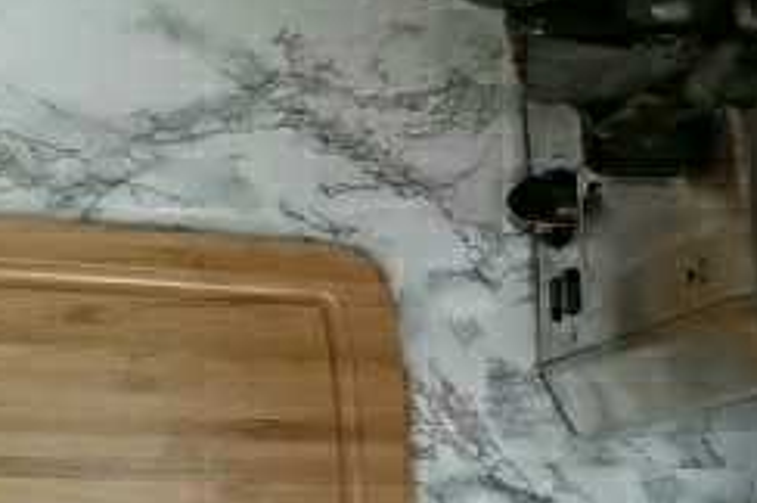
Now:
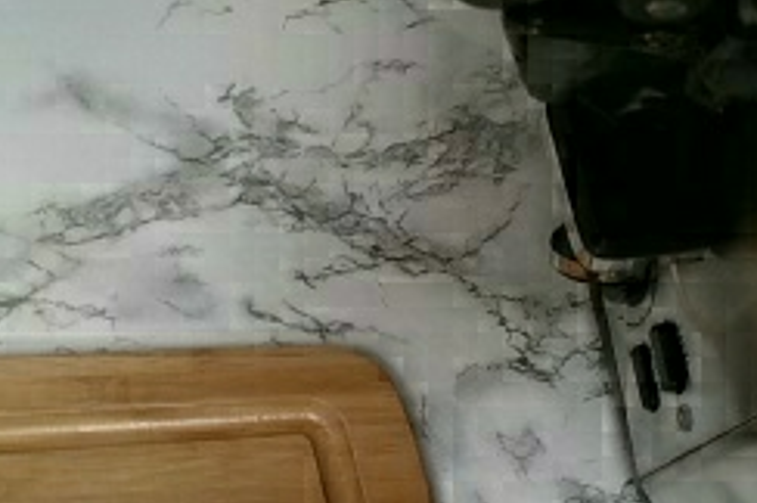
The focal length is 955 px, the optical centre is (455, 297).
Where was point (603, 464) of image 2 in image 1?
[520, 349]
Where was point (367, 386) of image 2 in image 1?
[365, 278]
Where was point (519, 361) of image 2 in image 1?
[473, 270]
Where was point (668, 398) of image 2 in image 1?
[566, 317]
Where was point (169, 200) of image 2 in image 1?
[231, 117]
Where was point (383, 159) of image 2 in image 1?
[391, 104]
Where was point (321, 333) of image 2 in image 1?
[333, 233]
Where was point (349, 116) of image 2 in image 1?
[370, 66]
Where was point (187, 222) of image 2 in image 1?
[243, 136]
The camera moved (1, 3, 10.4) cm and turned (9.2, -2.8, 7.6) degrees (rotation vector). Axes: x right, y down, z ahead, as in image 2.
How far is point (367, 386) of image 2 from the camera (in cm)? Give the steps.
Same point in image 1: (365, 278)
Lens distortion: small
With the camera's turn undone = (365, 278) rotated by (-9.2, 2.8, -7.6) degrees = (420, 441)
Shift in y = 441 − 386 = 55 px
Pixels from centre = 441 − 297 = 144 px
Depth = (focal length × move down − pixels from centre × move ahead) ÷ shift = (955 × 3 − 144 × 10.4) ÷ 55 = (2865 − 1497.6) ÷ 55 = 1367.4 ÷ 55 = 24.9 cm
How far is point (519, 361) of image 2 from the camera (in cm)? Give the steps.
Same point in image 1: (473, 270)
Lens distortion: small
With the camera's turn undone = (473, 270) rotated by (-9.2, 2.8, -7.6) degrees = (527, 418)
Shift in y = 418 − 361 = 57 px
Pixels from centre = 418 − 297 = 121 px
Depth = (focal length × move down − pixels from centre × move ahead) ÷ shift = (955 × 3 − 121 × 10.4) ÷ 57 = (2865 − 1258.4) ÷ 57 = 1606.6 ÷ 57 = 28.2 cm
